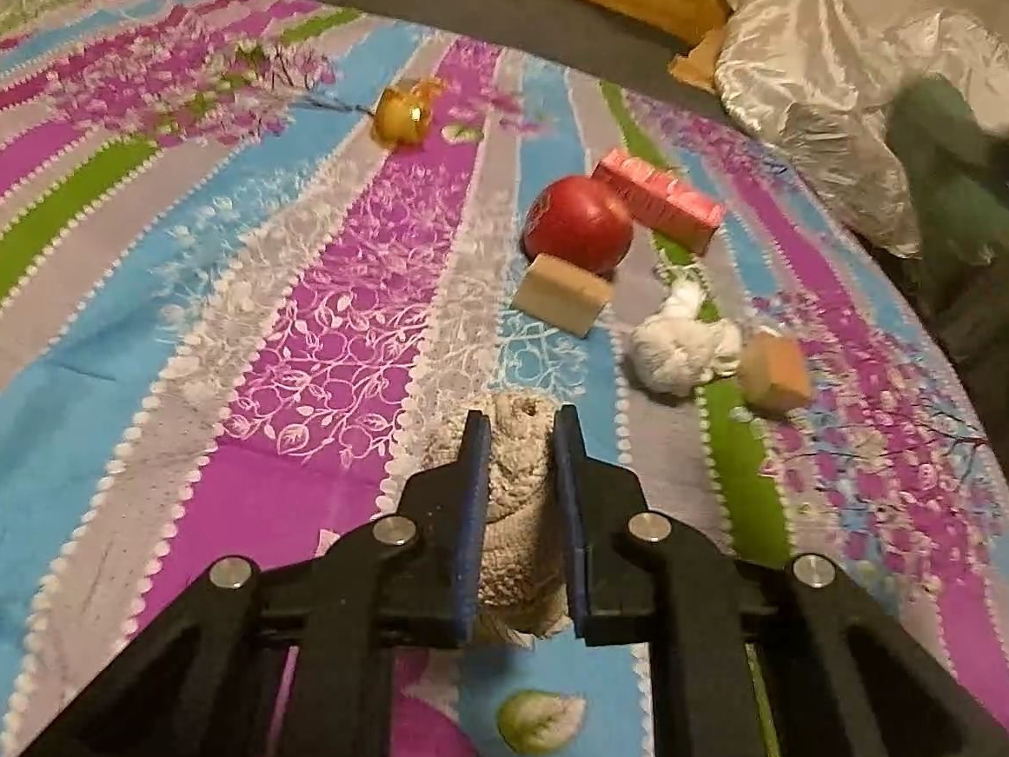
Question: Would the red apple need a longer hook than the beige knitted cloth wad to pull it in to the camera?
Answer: yes

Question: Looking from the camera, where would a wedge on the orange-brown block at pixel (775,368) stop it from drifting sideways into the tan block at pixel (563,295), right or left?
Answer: left

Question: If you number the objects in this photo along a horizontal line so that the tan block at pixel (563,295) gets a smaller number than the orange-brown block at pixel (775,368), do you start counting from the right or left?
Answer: left

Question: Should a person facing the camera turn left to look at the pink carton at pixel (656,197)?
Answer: yes

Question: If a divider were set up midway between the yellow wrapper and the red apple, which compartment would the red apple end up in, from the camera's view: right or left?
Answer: right

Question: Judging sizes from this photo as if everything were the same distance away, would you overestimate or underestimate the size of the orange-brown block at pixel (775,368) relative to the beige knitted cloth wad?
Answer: underestimate

